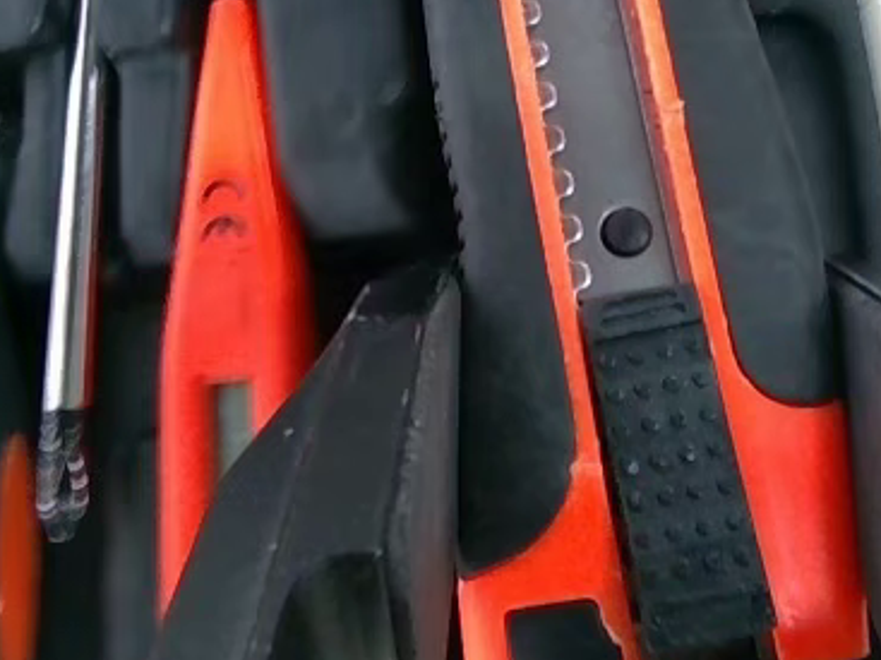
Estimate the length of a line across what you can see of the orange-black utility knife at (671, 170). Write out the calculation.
True span ≈ 3.7 cm
Edge pixels: (454, 193), (796, 157)
Span in the image = sqrt((796 - 454)^2 + (193 - 157)^2) = 344 px
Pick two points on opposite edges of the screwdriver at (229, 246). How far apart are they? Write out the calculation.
True span ≈ 1.5 cm
Edge pixels: (178, 241), (302, 255)
Span in the image = sqrt((302 - 178)^2 + (255 - 241)^2) = 125 px
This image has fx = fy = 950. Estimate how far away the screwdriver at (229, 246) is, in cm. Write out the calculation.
Distance = focal length * true span / span in the image = 950 * 1.5 / 125 = 11.4 cm
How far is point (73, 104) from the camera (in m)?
0.122
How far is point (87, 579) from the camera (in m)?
0.113
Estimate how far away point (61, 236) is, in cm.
11.8
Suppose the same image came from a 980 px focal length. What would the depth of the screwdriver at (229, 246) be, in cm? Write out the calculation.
Distance = focal length * true span / span in the image = 980 * 1.5 / 125 = 11.8 cm
